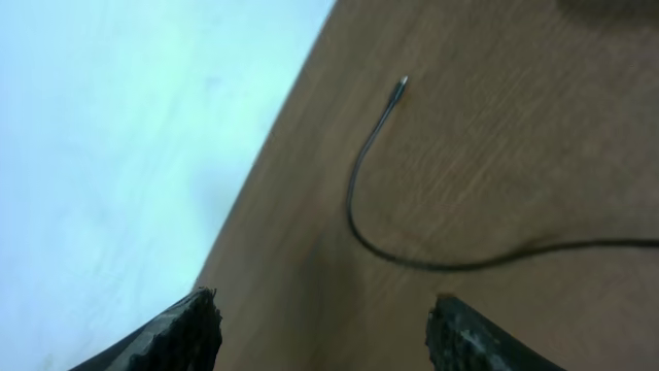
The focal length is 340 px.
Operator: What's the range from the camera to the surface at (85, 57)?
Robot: around 268 millimetres
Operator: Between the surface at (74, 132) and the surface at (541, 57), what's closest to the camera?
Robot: the surface at (541, 57)
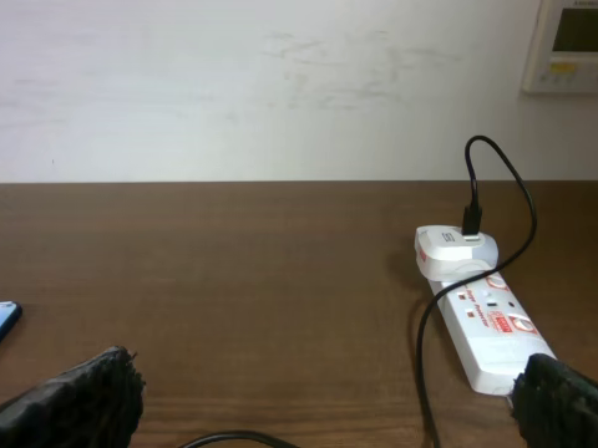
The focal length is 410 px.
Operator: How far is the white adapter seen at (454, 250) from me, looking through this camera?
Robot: around 353 millimetres
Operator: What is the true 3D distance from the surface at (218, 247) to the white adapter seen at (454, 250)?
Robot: around 257 millimetres
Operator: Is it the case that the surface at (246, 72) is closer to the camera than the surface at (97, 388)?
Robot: no
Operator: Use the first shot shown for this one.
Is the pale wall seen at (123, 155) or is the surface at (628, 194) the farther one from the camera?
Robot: the pale wall seen at (123, 155)
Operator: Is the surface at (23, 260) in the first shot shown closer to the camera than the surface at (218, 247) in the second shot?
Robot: yes
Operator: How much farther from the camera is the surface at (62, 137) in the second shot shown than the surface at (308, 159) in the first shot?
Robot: 221 millimetres
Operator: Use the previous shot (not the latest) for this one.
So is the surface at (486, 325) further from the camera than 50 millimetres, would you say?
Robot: yes
